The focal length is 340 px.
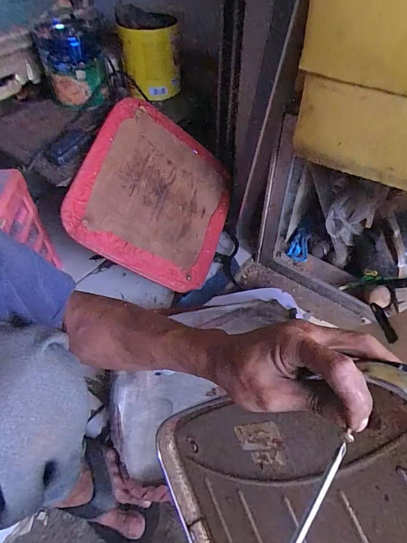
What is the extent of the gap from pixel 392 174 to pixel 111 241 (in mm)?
505

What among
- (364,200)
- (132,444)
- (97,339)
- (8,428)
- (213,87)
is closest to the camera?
(8,428)

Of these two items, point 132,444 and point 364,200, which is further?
point 364,200

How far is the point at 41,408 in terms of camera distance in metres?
0.223

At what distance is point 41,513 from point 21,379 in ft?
1.561

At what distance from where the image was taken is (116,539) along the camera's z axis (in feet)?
1.720

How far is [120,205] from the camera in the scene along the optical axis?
699 mm

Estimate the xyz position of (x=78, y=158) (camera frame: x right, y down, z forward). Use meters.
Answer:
(-0.251, -0.226, 0.683)

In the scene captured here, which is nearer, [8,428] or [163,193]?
[8,428]

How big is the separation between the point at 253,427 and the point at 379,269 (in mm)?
567

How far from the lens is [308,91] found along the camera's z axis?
1.636ft

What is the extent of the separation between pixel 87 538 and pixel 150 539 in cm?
9.8

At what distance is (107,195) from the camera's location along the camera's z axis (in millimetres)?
685

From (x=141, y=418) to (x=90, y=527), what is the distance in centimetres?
17.1

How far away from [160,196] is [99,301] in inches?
17.02

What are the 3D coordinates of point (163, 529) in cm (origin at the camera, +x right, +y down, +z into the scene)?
(-6.2, 40.1, 52.9)

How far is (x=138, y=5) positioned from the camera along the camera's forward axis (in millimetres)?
754

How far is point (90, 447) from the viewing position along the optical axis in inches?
22.38

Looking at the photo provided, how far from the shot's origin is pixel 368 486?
0.867 ft

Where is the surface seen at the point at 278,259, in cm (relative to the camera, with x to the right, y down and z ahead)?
(18.5, -3.0, 84.3)

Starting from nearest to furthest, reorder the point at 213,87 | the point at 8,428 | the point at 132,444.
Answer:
the point at 8,428 → the point at 132,444 → the point at 213,87

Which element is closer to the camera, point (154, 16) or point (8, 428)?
point (8, 428)

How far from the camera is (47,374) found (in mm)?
233
